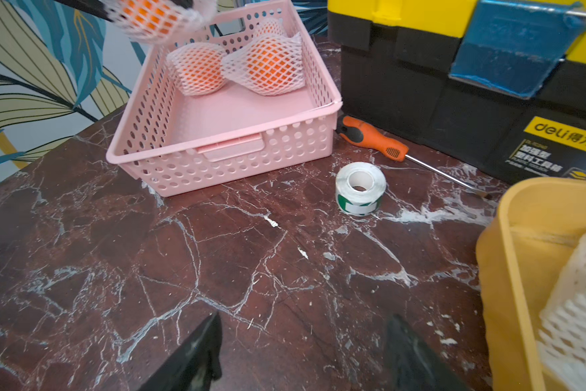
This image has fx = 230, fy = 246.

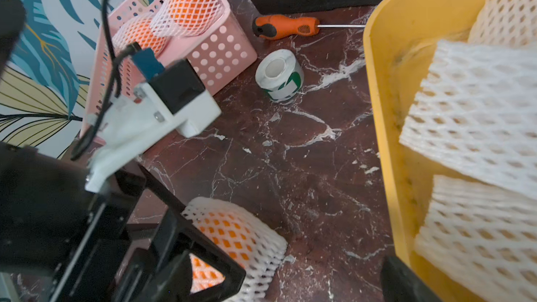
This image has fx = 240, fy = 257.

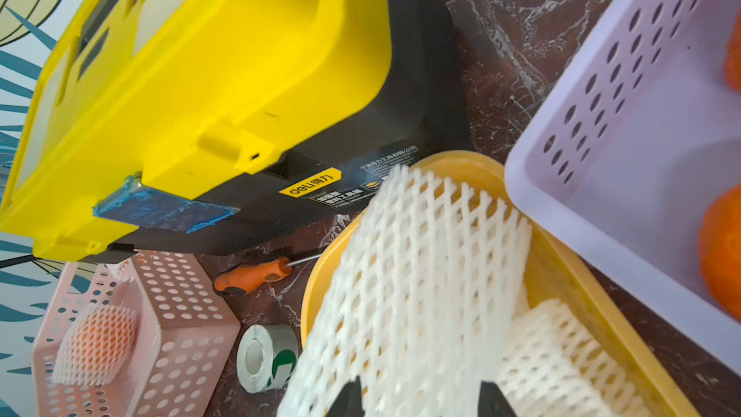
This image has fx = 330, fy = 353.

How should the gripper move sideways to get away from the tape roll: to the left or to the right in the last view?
Right.
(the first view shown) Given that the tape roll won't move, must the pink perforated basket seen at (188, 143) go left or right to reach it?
Right.
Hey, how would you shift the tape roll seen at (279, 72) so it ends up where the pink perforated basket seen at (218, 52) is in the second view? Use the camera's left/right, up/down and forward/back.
7.9 cm left, 2.9 cm up, 2.5 cm forward.
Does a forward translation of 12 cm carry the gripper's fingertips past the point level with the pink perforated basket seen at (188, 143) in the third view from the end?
Nope.
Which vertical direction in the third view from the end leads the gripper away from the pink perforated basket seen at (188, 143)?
Down.
